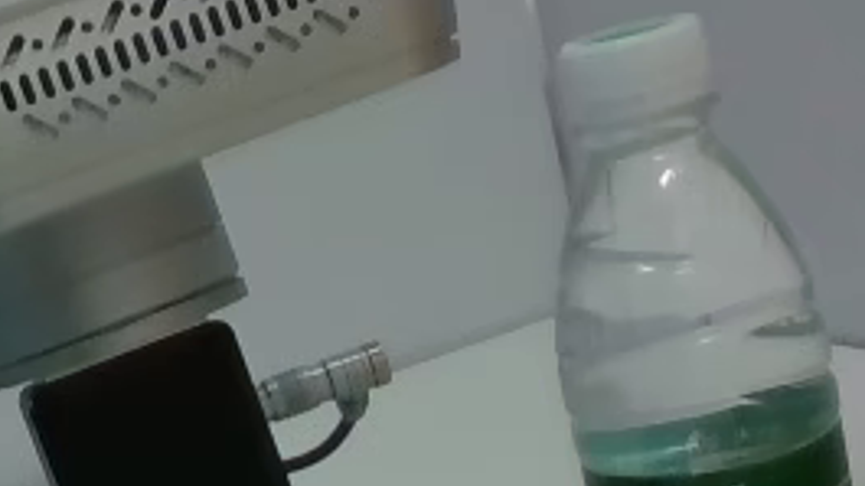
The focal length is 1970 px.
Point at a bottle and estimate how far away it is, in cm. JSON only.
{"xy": [713, 468], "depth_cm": 43.8}
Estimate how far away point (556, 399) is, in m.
0.82
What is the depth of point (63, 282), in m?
0.36
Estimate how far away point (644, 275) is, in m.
0.44
